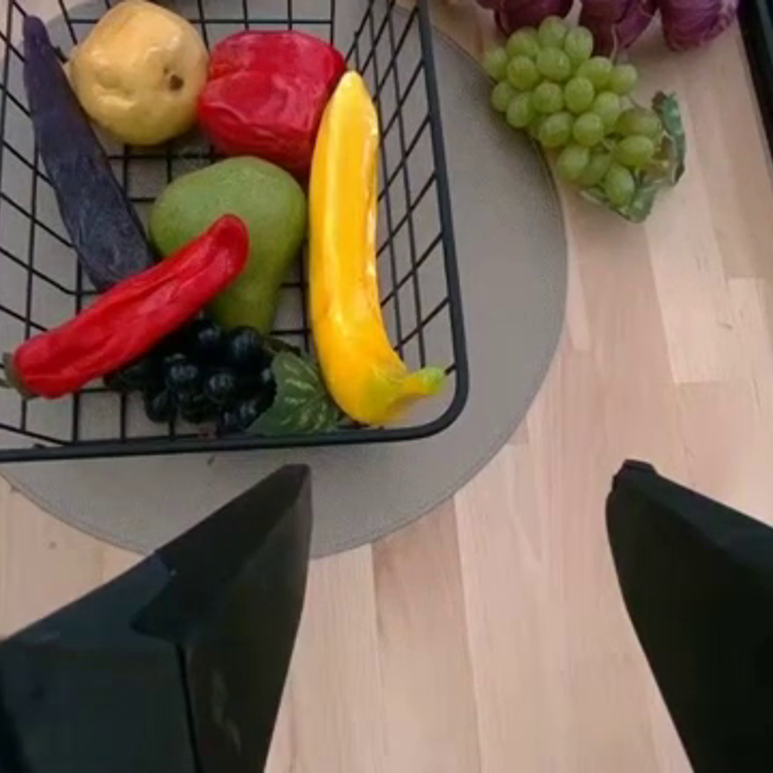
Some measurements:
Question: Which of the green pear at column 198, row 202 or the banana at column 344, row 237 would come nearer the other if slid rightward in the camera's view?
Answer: The green pear.

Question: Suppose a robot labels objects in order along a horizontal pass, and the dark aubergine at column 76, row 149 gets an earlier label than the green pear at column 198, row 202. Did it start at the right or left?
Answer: Left.

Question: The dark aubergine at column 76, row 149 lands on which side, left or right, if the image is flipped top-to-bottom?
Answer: Left.

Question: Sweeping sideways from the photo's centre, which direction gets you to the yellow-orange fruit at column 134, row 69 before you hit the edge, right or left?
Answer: Left.

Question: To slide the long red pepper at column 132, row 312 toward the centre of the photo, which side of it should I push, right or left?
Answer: Left.

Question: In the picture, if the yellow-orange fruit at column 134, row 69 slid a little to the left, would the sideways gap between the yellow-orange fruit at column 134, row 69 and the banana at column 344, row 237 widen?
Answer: Yes.

